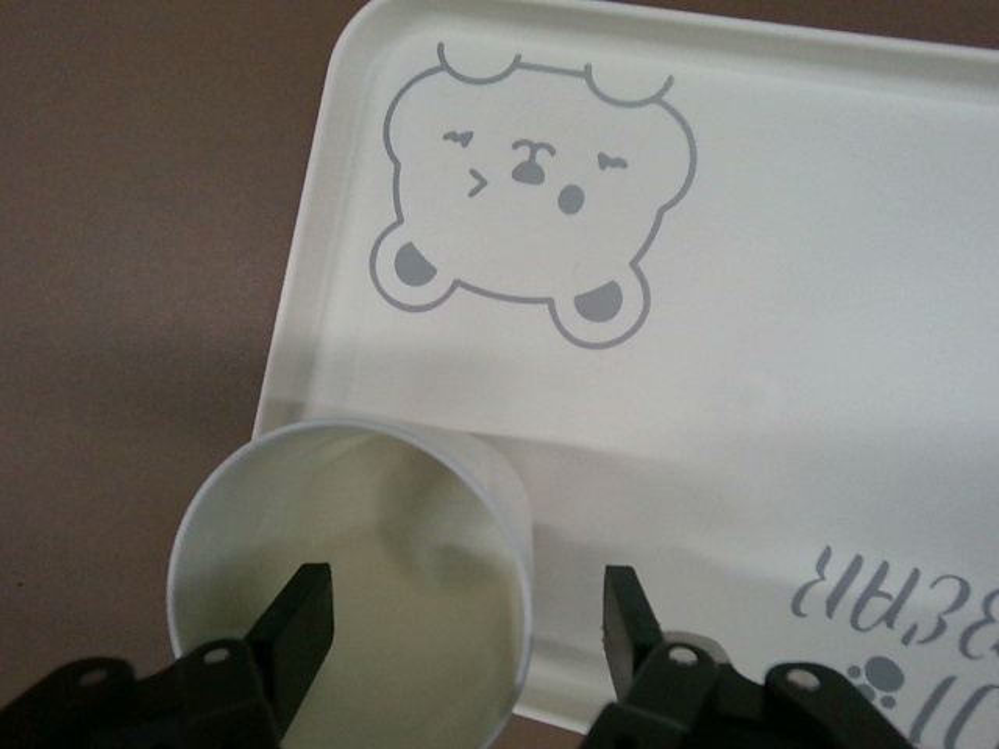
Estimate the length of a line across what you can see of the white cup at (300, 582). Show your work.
Real size ~ 7.5 cm
Endpoints: (167, 582), (529, 582)
Size in the image = 529 - 167 = 362 px
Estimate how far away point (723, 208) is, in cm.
18.9
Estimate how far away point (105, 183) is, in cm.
22.4
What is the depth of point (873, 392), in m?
0.18
